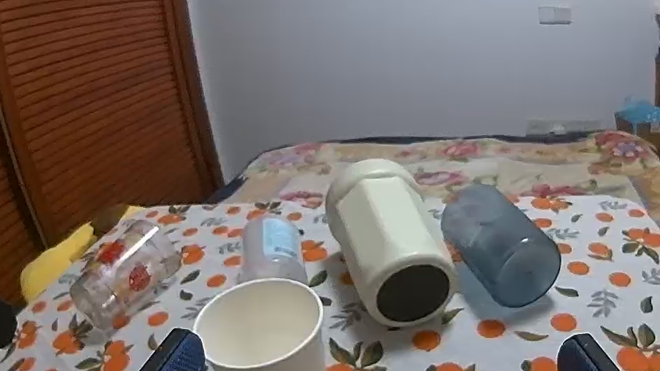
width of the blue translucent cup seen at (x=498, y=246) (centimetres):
6.3
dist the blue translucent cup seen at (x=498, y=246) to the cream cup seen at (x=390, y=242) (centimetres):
8.2
